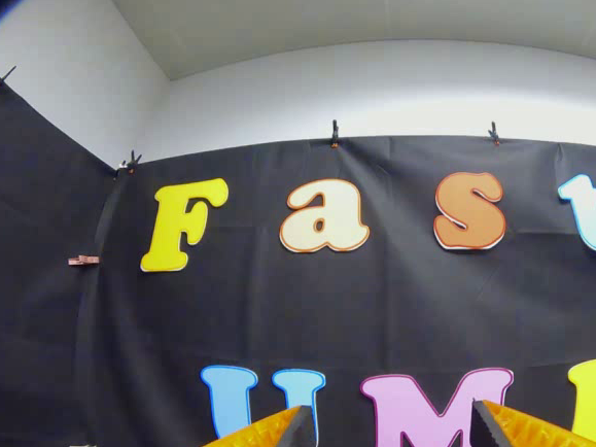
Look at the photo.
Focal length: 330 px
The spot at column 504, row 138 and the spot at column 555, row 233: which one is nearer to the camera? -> the spot at column 555, row 233
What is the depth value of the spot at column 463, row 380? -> 589 millimeters
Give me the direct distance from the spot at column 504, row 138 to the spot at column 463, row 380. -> 785 millimeters
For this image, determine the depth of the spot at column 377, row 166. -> 885 millimeters
